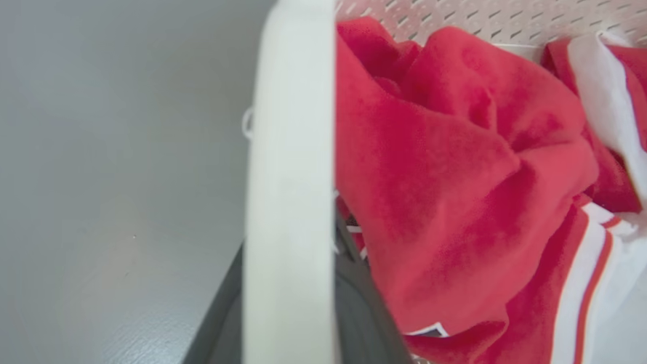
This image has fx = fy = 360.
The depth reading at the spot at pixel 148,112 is 202mm.
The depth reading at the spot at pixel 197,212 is 205mm.
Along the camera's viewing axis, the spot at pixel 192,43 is 207mm out.
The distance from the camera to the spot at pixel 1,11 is 184mm.
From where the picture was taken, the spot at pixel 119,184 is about 198mm away.
